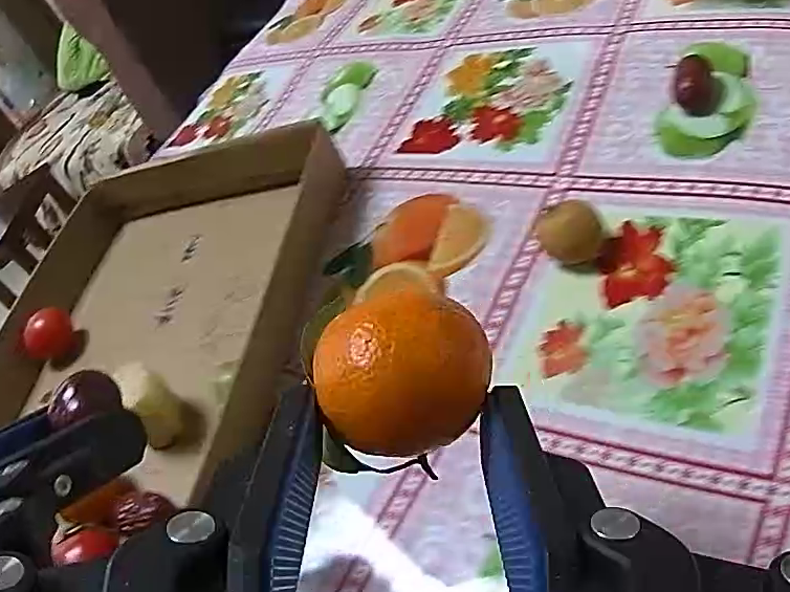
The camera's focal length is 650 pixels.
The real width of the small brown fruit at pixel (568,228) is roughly 0.025 meters.
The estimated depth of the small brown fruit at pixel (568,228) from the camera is 0.243 meters.
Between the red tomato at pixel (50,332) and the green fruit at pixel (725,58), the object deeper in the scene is the red tomato.
